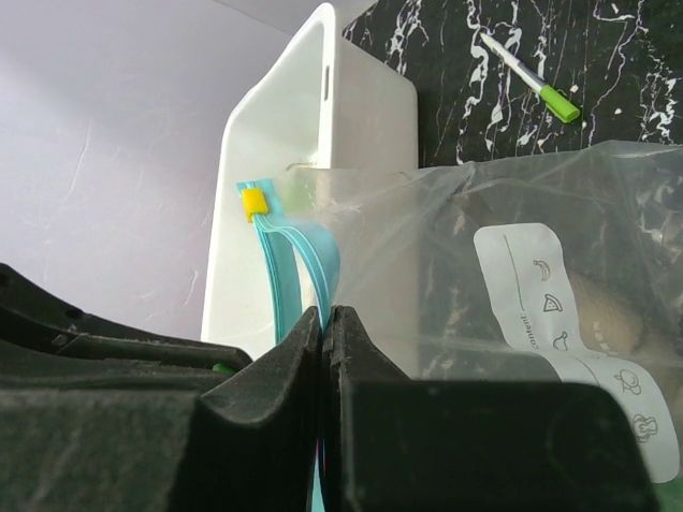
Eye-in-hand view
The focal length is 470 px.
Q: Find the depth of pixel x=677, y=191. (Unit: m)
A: About 0.299 m.
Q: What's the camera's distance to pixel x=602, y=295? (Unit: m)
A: Approximately 0.306 m.
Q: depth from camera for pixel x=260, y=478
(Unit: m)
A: It's roughly 0.053 m from the lens.
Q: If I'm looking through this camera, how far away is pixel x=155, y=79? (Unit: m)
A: The depth is 0.716 m.
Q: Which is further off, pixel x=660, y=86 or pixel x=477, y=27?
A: It would be pixel x=477, y=27.
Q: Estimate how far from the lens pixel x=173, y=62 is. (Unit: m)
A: 0.731 m or so.
